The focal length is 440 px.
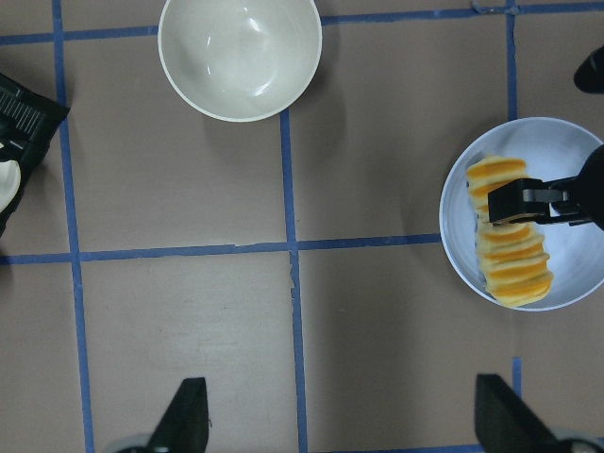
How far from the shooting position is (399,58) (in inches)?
18.39

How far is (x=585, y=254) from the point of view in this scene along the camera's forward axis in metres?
0.467

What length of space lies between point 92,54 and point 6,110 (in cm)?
10.9

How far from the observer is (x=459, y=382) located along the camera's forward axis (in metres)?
0.485

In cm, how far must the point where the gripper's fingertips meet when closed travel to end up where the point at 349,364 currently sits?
34.1

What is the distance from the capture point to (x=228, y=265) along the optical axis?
1.580ft

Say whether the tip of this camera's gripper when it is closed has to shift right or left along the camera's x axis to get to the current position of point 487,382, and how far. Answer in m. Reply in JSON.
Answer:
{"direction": "right", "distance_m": 0.045}

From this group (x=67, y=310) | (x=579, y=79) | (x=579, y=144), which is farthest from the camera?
(x=67, y=310)

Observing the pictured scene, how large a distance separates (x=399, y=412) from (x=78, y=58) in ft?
1.716

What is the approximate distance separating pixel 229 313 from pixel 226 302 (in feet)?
0.043

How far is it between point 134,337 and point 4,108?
283 millimetres

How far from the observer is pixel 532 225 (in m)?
0.436

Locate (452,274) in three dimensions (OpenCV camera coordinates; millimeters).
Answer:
(162, 50, 479)

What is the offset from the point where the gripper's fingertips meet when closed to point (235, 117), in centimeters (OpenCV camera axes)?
(-7.7, -16.2, 25.1)

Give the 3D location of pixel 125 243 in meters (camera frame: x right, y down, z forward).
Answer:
(-0.196, 0.016, 0.481)

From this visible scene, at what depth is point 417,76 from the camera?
468mm

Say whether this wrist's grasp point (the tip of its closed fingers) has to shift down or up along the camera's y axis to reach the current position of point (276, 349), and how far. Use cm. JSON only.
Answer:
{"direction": "down", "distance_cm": 7.7}

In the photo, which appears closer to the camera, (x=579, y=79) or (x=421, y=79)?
(x=579, y=79)

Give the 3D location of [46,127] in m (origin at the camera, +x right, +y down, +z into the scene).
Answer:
(-0.273, -0.106, 0.462)

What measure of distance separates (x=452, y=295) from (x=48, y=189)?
0.458 metres

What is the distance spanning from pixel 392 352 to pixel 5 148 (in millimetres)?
462

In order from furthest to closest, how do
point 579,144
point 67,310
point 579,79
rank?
point 67,310, point 579,144, point 579,79

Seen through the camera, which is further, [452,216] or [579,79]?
[452,216]

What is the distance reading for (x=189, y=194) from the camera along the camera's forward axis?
18.82 inches

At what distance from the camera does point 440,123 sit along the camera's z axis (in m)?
0.471

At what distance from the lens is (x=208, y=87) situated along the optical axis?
1.468 ft

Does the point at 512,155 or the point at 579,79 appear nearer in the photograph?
the point at 579,79
